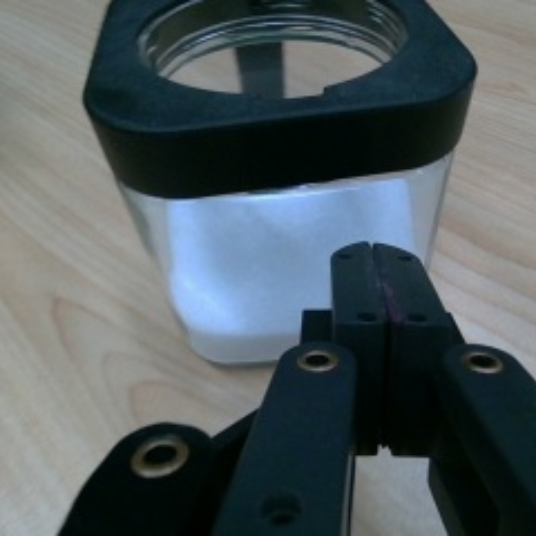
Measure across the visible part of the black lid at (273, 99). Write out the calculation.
Actual size ~ 6.8 cm
Endpoints: (85, 99), (467, 99)
Size in the image = 467 - 85 = 382 px
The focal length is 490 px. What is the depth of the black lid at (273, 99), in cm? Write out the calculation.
Distance = focal length * actual size / size in the image = 490 * 6.8 / 382 = 8.7 cm
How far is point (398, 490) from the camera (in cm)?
11.7
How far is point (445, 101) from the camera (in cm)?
8.4
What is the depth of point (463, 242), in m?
0.172
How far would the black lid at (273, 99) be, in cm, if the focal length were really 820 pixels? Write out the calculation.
Distance = focal length * actual size / size in the image = 820 * 6.8 / 382 = 14.6 cm
